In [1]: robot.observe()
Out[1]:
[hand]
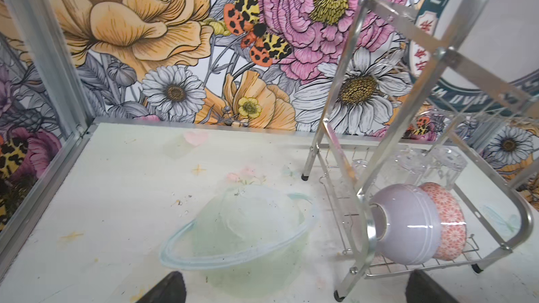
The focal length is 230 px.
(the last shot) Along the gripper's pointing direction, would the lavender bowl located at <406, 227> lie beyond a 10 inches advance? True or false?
false
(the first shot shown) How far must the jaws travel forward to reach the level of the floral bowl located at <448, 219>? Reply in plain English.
7.4 inches from the fingertips.
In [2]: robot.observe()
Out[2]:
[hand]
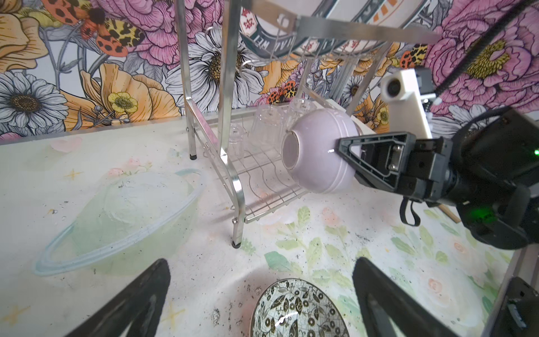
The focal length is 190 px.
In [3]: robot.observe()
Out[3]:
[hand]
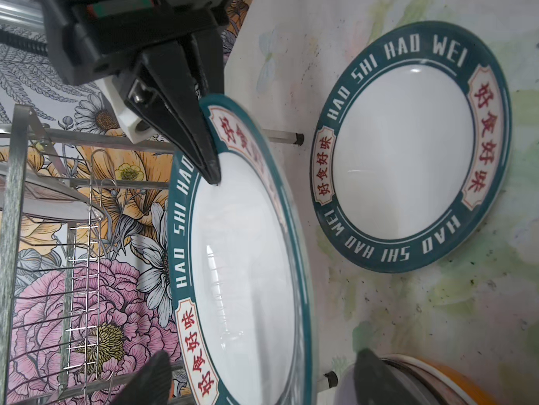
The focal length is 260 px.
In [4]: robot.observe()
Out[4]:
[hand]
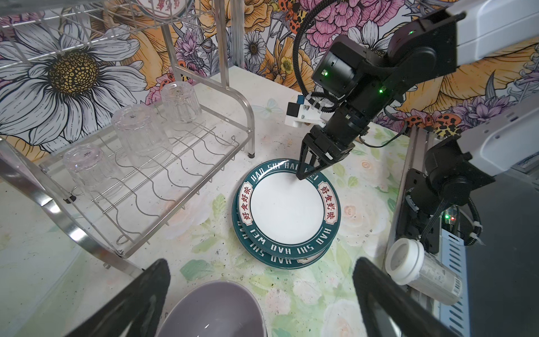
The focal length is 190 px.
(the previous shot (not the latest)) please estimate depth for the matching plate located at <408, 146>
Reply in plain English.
That's 9.4 inches.
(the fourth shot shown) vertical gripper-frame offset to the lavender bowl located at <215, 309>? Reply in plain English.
7.3 inches down in the wrist view.
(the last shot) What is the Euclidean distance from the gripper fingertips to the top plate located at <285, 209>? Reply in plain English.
approx 12.1 inches
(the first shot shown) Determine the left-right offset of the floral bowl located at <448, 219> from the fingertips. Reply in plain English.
It's 8.6 inches right.
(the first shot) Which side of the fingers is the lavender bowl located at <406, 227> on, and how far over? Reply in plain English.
Maybe 5.9 inches right.
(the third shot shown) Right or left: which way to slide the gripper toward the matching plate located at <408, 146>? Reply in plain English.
Looks like right.
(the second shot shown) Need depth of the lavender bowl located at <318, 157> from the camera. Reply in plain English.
The lavender bowl located at <318, 157> sits about 9.0 inches away.
